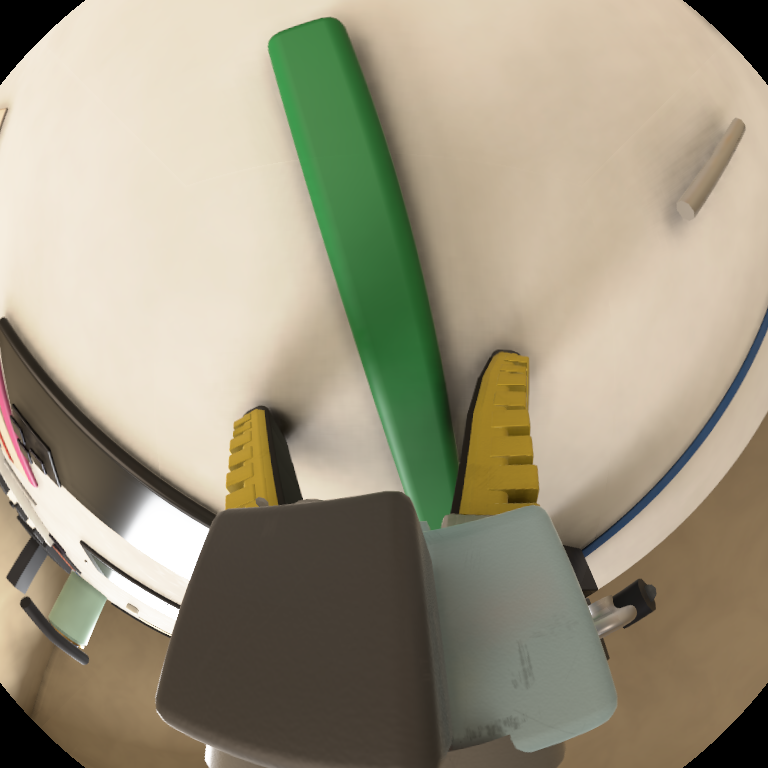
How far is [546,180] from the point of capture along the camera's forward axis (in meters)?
0.092

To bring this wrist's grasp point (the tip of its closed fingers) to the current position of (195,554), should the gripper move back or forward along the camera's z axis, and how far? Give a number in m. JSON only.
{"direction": "forward", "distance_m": 0.068}

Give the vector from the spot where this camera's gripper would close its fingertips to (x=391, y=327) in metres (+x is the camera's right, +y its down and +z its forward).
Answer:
(0.006, -0.030, -0.035)

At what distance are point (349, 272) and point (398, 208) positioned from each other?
1.13 inches

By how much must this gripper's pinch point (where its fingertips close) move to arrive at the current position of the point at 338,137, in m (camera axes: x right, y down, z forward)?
(-0.013, -0.093, -0.068)

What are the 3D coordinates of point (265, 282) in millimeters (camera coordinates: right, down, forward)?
(-52, -44, 116)

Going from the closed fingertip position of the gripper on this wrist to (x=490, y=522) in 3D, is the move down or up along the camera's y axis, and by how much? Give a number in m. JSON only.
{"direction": "down", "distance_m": 0.016}

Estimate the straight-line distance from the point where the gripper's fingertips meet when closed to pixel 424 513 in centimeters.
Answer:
7.2

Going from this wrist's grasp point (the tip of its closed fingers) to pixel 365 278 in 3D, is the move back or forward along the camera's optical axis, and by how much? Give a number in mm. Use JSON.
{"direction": "back", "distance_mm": 43}

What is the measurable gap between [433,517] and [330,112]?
200 mm

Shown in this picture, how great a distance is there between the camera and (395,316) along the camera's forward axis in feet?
0.345

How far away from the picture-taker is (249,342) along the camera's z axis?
0.423ft

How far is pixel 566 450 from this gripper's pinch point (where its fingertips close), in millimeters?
126

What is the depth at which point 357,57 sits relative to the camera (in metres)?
0.062

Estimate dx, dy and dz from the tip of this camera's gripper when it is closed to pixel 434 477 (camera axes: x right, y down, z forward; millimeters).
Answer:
(29, 38, 1)

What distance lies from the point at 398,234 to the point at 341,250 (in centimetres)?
2.1

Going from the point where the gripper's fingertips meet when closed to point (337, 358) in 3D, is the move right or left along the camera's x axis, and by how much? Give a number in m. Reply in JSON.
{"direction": "left", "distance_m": 0.018}

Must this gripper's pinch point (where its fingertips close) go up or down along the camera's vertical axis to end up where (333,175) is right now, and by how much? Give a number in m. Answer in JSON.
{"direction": "up", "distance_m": 0.080}

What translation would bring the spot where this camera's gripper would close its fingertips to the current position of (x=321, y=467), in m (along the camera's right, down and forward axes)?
(-0.034, 0.040, 0.022)

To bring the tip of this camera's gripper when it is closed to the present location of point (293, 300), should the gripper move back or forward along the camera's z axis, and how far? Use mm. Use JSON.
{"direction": "back", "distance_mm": 22}
